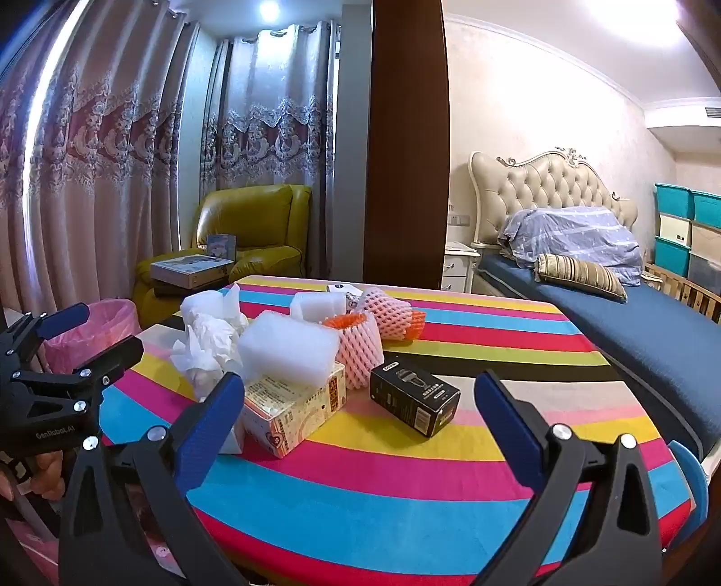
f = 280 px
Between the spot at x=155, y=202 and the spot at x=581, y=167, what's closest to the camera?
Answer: The spot at x=155, y=202
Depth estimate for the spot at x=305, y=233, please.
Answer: 1.8 m
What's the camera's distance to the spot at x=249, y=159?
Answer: 1.8 m
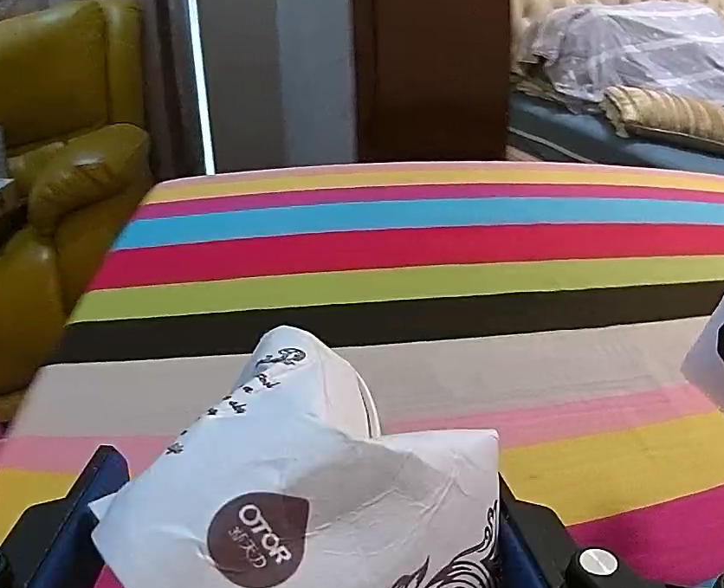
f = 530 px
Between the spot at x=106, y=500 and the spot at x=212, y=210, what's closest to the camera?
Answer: The spot at x=106, y=500
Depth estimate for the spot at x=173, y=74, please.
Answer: 1.6 m
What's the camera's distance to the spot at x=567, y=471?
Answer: 0.2 m
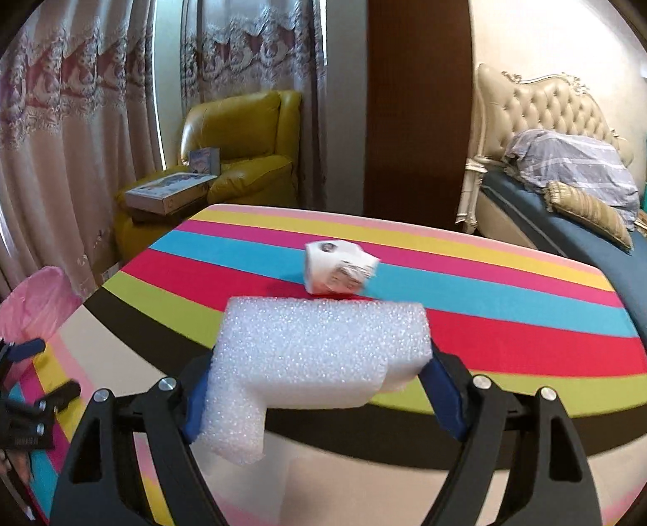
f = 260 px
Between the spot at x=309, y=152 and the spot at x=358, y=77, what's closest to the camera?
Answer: The spot at x=358, y=77
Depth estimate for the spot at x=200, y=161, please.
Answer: 1.2 m
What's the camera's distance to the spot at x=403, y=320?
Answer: 0.1 m
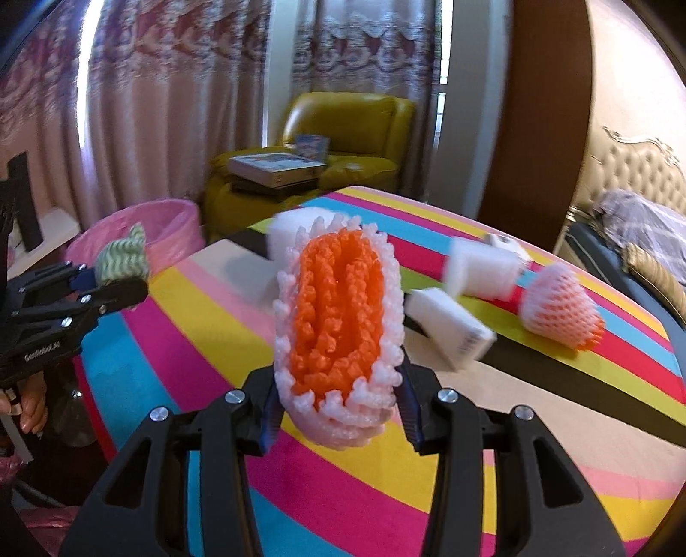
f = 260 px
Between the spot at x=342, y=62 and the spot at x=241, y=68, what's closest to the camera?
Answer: The spot at x=241, y=68
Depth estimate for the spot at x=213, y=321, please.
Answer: 0.2 m
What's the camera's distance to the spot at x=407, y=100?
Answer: 1.3 m
